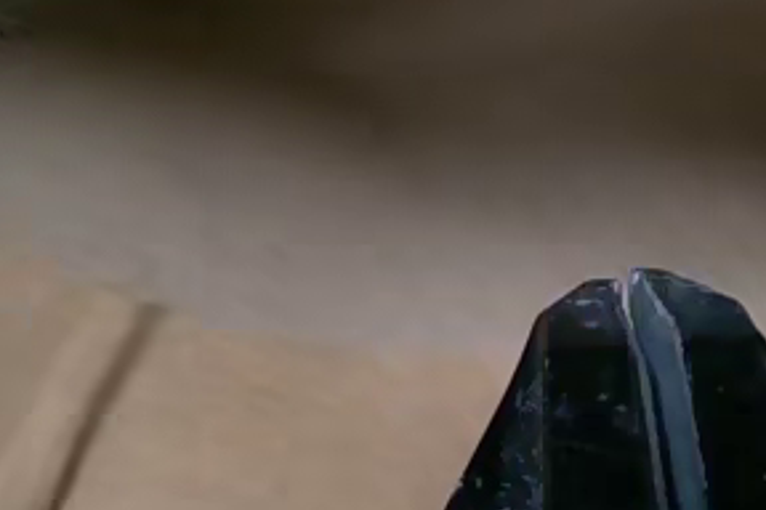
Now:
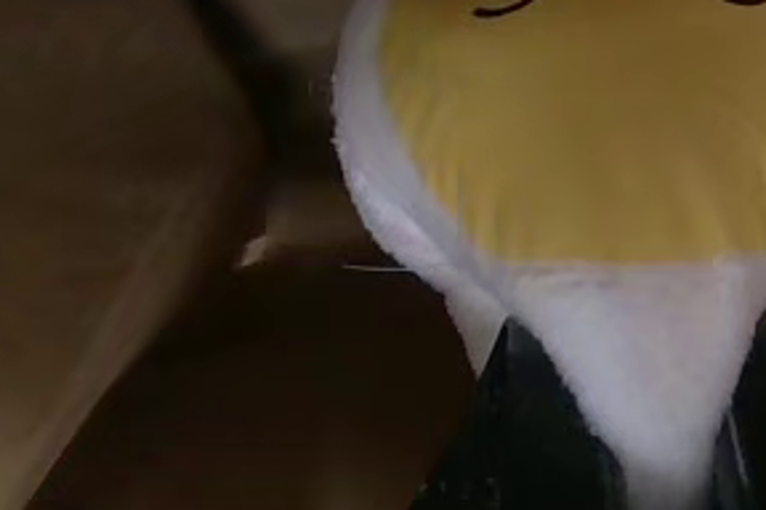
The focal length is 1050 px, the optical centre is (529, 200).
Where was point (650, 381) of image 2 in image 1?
moved
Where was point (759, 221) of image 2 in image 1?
moved
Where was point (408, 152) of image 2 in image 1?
moved
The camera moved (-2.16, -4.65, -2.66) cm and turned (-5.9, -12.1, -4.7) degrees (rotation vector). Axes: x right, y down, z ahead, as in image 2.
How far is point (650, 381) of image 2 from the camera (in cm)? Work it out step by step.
Same point in image 1: it moved, so can't triangulate
Estimated depth ≈ 7.2 cm
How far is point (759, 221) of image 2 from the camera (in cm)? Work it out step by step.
Same point in image 1: it moved, so can't triangulate
Estimated depth ≈ 7.5 cm
